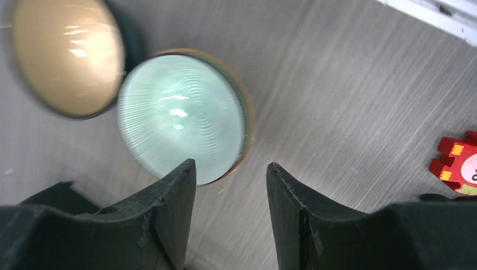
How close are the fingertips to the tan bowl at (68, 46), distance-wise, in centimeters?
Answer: 21.1
